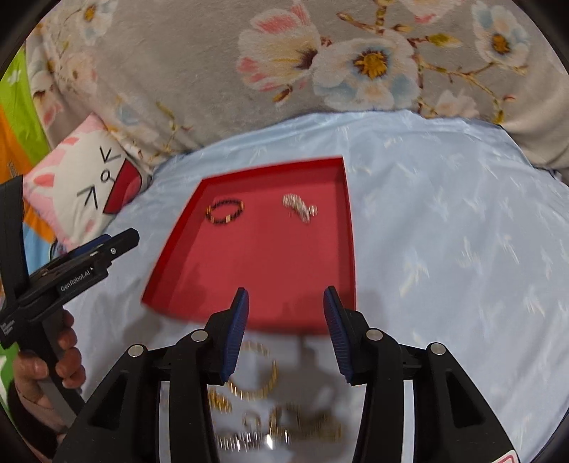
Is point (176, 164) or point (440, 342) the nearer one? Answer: Point (440, 342)
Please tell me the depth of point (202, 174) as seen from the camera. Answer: Approx. 0.450m
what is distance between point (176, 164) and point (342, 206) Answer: Approx. 0.458m
